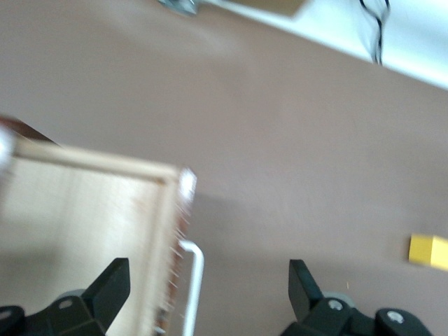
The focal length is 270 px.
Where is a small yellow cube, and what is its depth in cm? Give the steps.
Location: (428, 250)
Edges: (427, 265), (431, 236)
Apparent span = sqrt((431 - 427)**2 + (265 - 236)**2) = 29 px
True span ~ 5.9 cm
Distance = focal length * true span / apparent span = 270 * 5.9 / 29 = 54.9 cm
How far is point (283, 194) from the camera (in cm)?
50.9
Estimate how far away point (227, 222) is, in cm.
47.5
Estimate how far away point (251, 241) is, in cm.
48.1
